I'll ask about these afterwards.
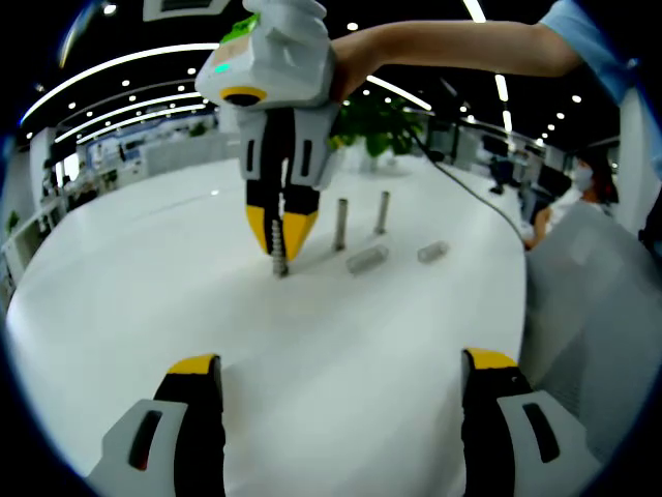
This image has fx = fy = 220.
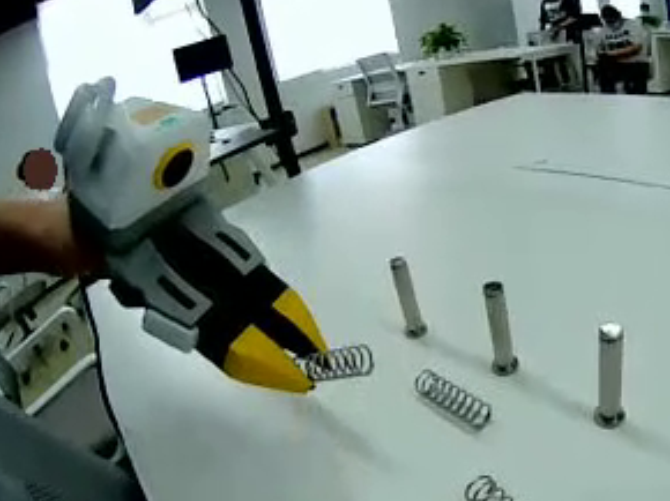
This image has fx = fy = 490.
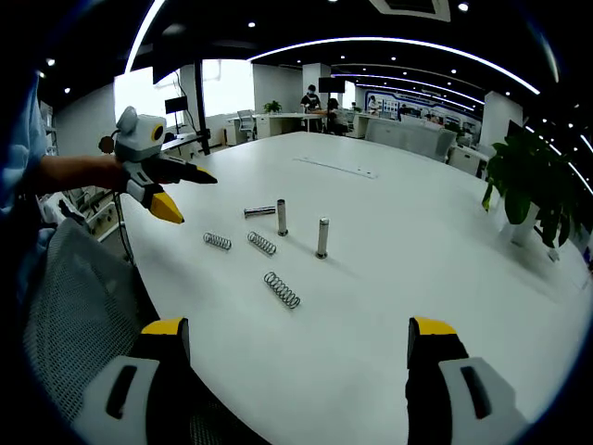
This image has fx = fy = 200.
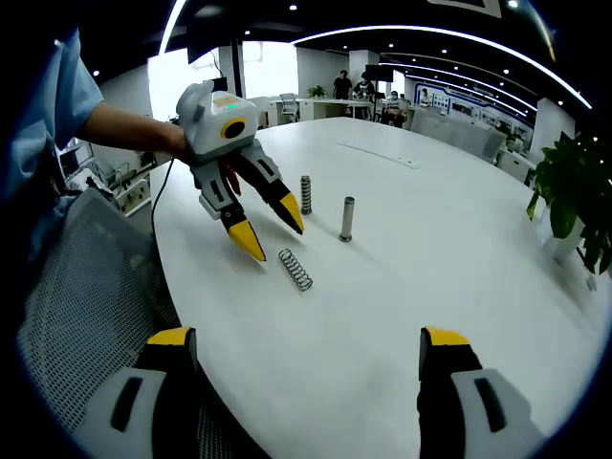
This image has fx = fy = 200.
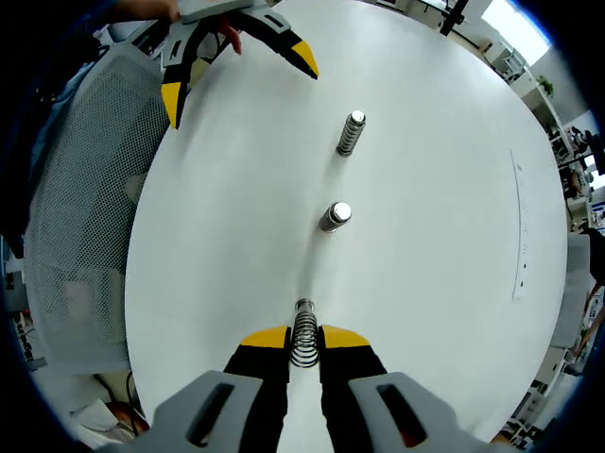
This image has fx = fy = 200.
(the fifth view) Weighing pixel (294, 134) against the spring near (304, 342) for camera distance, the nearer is the spring near (304, 342).
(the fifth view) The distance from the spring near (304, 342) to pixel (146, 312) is 7.7 inches.
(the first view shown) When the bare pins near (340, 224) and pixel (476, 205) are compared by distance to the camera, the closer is the bare pins near (340, 224).
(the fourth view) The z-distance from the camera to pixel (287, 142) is 25.2 inches.
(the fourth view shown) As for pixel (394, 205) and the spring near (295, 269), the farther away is pixel (394, 205).
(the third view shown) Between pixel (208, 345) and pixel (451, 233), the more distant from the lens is pixel (451, 233).
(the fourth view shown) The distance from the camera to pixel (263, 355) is 5.8 inches.
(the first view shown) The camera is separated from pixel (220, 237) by 10.2 inches.
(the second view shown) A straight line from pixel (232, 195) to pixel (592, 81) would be 118.0 inches long.
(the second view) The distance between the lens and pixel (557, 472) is 7.7 inches.
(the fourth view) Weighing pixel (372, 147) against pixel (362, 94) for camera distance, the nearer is pixel (372, 147).
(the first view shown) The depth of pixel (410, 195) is 19.9 inches.
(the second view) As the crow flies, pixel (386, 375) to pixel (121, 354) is 12.4 inches.
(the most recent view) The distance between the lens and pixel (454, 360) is 6.7 inches.
